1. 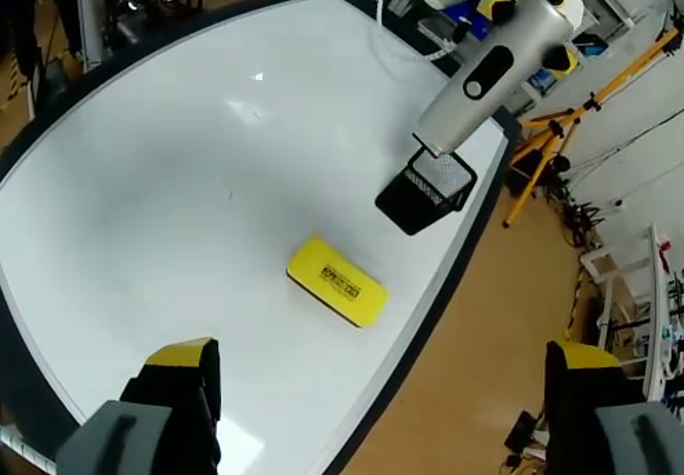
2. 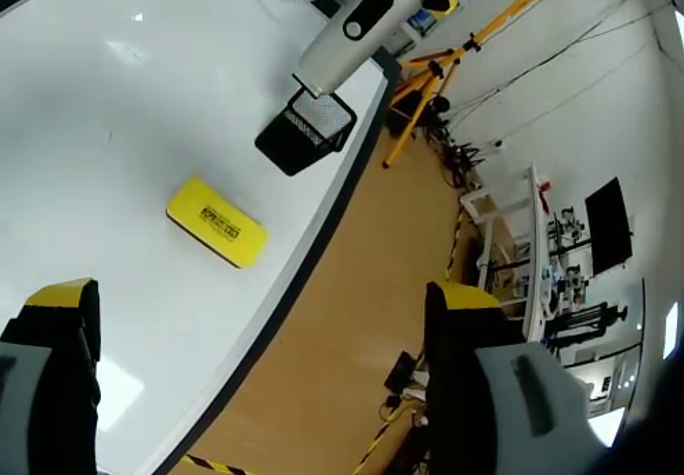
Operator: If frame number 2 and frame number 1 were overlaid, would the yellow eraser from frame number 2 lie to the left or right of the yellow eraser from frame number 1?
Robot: Left
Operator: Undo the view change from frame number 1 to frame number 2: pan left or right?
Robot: Left
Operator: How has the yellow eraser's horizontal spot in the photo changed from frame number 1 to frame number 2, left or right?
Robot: Left
